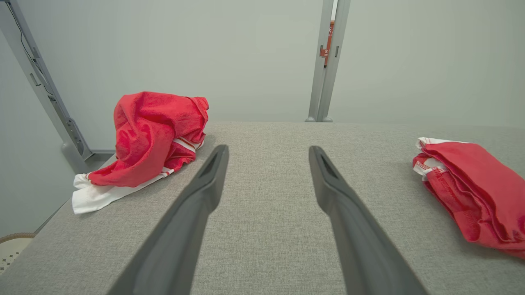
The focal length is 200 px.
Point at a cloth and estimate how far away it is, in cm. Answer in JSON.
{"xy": [476, 187], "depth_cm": 21.5}
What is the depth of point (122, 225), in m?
0.24
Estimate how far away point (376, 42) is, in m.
0.64
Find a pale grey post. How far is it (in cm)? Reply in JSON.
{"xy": [310, 114], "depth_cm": 78.0}
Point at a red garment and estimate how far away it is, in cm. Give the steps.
Position in the image: (157, 118)
Opposite edges: (144, 182), (153, 92)
Apparent size = sqrt((153 - 144)**2 + (182 - 92)**2) = 90 px
True size ~ 13.2 cm
Depth = focal length * true size / apparent size = 200 * 13.2 / 90 = 29.3 cm
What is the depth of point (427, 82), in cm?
70.4
